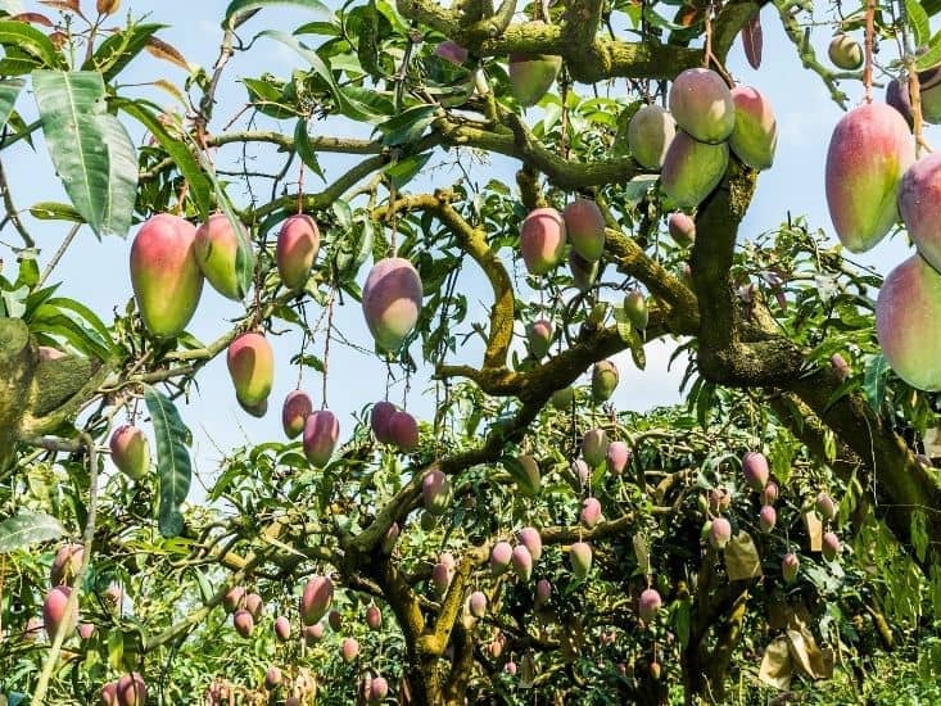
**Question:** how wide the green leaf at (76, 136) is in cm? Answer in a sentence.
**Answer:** The physical width of the green leaf at (76, 136) comes out to 4.0 centimeters.

